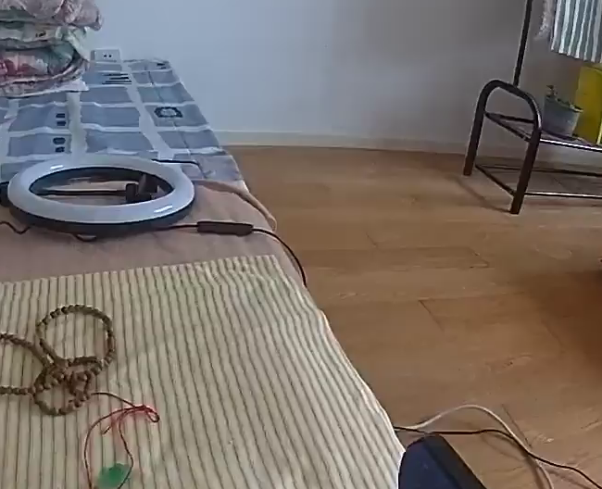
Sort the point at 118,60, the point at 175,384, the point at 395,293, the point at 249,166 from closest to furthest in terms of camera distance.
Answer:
the point at 175,384 → the point at 395,293 → the point at 118,60 → the point at 249,166

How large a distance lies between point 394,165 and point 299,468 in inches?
68.63

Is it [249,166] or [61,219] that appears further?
[249,166]

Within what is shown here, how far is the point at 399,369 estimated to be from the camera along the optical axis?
105.6 cm

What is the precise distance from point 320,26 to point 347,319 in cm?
112.5

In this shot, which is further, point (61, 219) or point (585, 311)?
point (585, 311)

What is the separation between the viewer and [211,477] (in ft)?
1.25

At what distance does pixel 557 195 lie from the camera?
2.00 meters

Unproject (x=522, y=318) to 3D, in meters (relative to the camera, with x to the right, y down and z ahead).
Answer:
(0.532, 0.164, 1.276)

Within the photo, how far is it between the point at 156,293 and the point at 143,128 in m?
0.62

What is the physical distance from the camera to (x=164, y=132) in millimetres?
1079

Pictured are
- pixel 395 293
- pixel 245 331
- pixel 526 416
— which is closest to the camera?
pixel 245 331

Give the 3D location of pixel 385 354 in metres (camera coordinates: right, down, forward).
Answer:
(0.170, 0.209, 1.096)

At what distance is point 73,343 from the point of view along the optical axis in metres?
0.47

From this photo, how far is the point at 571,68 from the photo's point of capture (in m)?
2.04

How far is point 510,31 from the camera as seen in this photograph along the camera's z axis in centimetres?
209.8

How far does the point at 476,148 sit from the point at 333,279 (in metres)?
1.04

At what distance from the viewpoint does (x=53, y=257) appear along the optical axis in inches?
23.54

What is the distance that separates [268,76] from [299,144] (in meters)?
0.29

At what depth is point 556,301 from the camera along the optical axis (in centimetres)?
137.3

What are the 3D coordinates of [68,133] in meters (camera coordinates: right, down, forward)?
(-0.434, -0.215, 1.007)

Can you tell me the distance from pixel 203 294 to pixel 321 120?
1.57 metres

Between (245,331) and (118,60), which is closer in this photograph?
(245,331)
